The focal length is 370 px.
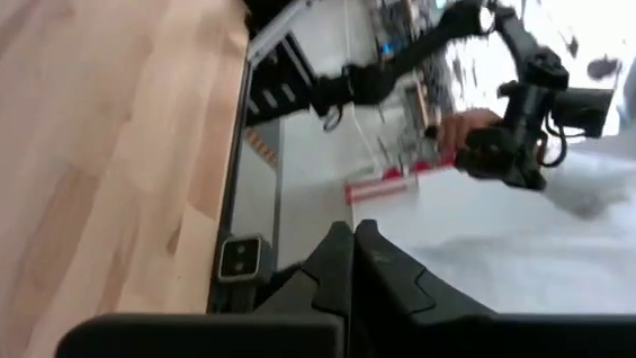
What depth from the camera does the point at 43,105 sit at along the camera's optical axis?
0.812 feet

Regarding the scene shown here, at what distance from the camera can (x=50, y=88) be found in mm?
254

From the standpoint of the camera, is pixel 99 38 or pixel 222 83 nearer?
pixel 99 38

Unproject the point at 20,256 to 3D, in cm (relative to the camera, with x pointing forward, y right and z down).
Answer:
(21.6, -17.7, 4.6)

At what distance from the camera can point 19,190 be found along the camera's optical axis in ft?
0.73

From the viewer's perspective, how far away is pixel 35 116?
0.24 metres

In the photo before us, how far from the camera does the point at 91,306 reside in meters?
0.25

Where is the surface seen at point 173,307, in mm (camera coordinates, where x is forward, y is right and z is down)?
(316, -125, 112)

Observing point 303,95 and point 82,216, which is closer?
point 82,216

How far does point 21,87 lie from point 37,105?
0.044ft

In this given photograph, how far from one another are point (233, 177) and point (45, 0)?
24.2 cm

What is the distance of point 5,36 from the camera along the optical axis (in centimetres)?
23.5

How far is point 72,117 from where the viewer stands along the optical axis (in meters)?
0.27

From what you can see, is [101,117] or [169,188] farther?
[169,188]

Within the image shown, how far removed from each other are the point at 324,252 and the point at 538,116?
48.5cm

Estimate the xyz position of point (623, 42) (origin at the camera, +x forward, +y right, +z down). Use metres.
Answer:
(3.379, 2.882, -1.293)

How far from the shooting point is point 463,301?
6.2cm

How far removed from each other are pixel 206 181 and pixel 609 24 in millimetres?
4350

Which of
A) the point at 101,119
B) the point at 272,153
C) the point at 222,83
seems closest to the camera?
the point at 101,119

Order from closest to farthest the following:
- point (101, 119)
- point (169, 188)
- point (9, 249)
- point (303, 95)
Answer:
point (9, 249), point (101, 119), point (169, 188), point (303, 95)

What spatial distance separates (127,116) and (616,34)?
175.07 inches

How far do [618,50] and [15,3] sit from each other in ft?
14.94

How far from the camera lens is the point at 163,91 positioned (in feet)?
1.19
